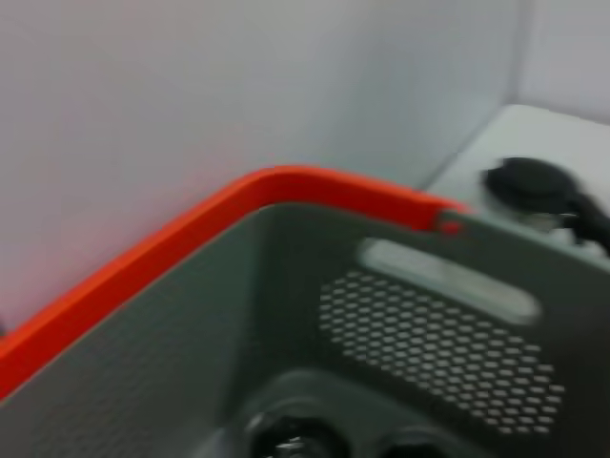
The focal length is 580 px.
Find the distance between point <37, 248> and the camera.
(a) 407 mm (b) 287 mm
b
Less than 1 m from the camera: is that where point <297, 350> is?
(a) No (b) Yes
b
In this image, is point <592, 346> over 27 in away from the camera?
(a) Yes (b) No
b
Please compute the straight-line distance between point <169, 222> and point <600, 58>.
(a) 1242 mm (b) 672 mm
b
